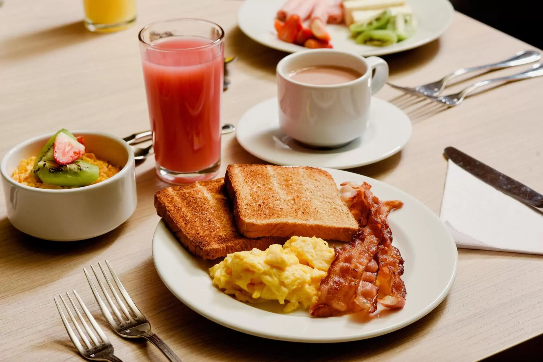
Depth check: is the spot at (190, 108) in front of the scrambled egg at (276, 273) from the camera's point of view? Nope.
Depth check: is the white saucer in front of the spot at (70, 184) from the camera's point of view? Nope.
Depth check: is the breakfast plate with bacon and eggs at (294, 255) in front of the glass of pink juice at (184, 96) from the camera's point of view? Yep.
From the viewpoint of this shot, is the spot at (221, 216) under 60 centimetres away? Nope.
What's the depth of the toast slice at (288, 202) in this frame? Around 74.0 centimetres.
distance from camera to the spot at (106, 250)? Around 73.2 centimetres.
